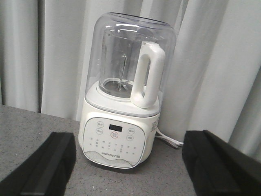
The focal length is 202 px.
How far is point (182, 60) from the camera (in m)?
0.585
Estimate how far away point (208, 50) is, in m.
0.588
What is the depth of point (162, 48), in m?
0.438
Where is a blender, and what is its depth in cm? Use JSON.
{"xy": [122, 102], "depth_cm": 48.6}
